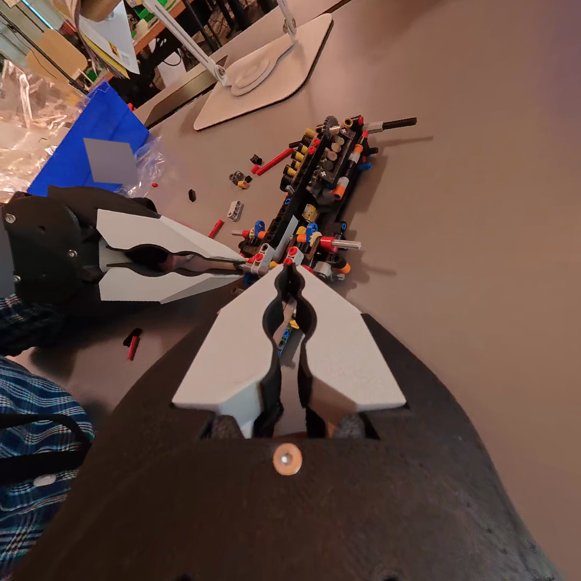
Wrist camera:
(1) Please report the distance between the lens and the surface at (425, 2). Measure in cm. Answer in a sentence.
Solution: The distance from the camera to the surface at (425, 2) is 25.4cm.
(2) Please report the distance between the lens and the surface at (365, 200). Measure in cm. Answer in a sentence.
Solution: The distance from the camera to the surface at (365, 200) is 19.2cm.
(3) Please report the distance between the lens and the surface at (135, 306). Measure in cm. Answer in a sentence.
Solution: The distance from the camera to the surface at (135, 306) is 17.8cm.
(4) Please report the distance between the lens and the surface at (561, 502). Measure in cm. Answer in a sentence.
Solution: The distance from the camera to the surface at (561, 502) is 9.2cm.
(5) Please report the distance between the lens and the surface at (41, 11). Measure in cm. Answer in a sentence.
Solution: The distance from the camera to the surface at (41, 11) is 434.3cm.
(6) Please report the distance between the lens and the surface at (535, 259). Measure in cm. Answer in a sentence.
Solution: The distance from the camera to the surface at (535, 259) is 12.5cm.
